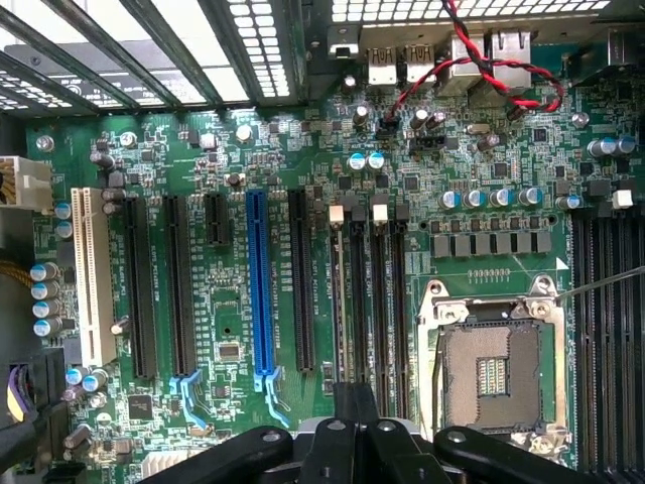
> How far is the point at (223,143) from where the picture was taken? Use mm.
200
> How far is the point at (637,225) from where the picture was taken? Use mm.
198
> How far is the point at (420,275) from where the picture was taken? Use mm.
202
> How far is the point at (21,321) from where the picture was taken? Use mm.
195
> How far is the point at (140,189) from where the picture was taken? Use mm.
200
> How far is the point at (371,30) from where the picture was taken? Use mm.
165
